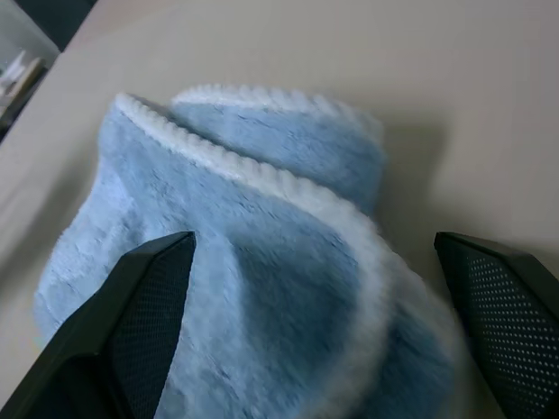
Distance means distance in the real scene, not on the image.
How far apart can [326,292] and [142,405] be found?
46 millimetres

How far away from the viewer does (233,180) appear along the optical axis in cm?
10.1

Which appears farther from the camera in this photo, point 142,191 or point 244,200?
point 142,191

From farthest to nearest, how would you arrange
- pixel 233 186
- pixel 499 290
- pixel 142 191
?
pixel 142 191, pixel 233 186, pixel 499 290

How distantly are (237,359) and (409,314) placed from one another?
0.050 metres

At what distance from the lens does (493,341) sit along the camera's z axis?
2.95 inches

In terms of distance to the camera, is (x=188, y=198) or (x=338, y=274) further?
(x=188, y=198)

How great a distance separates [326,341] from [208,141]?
0.241 feet

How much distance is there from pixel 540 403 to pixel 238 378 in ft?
0.221

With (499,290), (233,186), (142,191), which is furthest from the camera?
(142,191)

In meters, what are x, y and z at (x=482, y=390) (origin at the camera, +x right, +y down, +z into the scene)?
(0.045, 0.041, 0.079)

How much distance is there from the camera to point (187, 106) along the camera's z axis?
137mm

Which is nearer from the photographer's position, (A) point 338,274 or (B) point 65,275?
(A) point 338,274

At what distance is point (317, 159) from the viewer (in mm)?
100

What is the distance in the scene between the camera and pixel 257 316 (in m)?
0.098

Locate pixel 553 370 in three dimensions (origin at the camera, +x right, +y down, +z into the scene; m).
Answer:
(0.047, 0.028, 0.061)

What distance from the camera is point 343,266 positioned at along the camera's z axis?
0.268 feet

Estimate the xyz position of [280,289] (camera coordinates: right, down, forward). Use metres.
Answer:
(0.000, 0.021, 0.095)

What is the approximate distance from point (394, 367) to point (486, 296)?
0.082ft

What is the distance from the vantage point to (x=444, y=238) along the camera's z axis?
89 millimetres

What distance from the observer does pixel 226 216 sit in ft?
0.349

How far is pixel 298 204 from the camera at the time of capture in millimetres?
86

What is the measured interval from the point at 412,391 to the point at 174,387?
6.9cm
